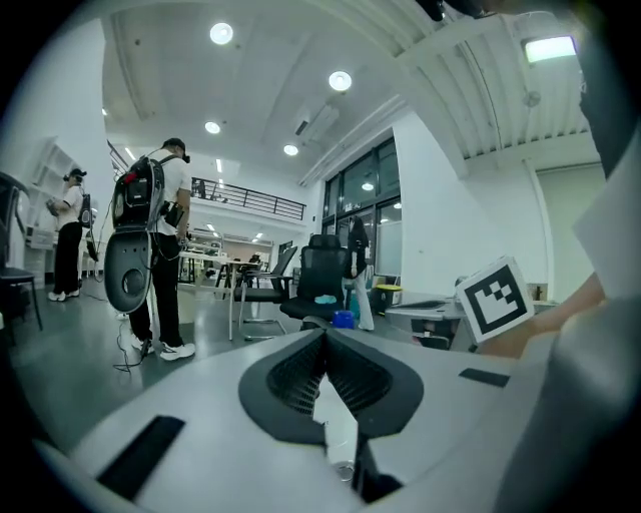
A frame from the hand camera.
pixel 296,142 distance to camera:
15.5 ft
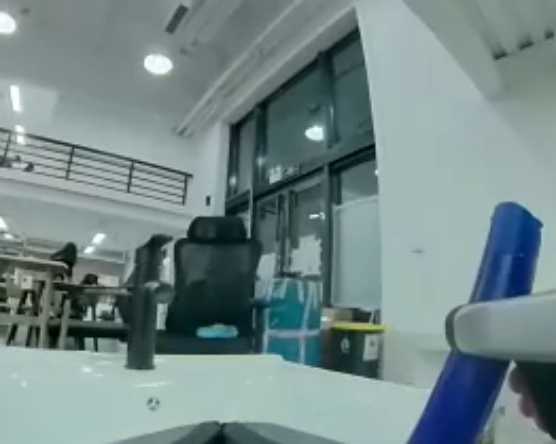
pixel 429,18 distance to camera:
6.1 ft
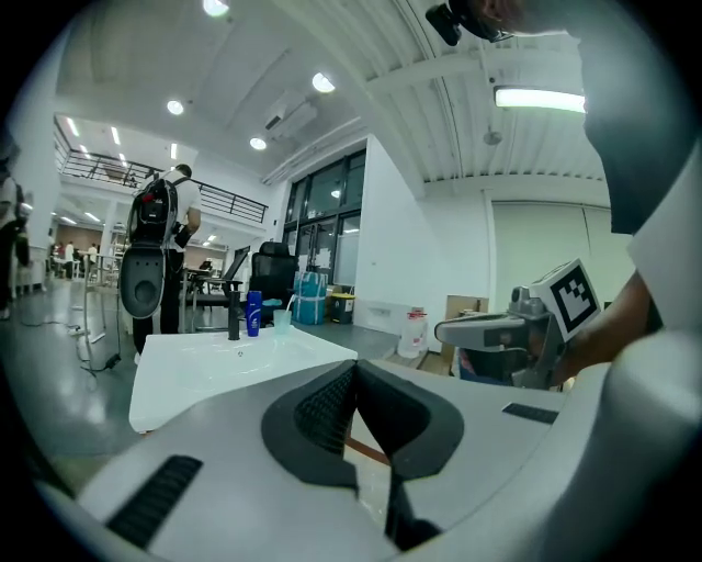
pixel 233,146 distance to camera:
12.7 ft
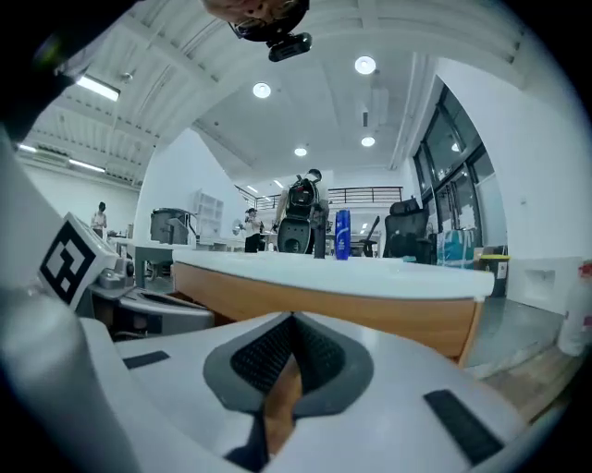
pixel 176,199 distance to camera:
8.0 ft
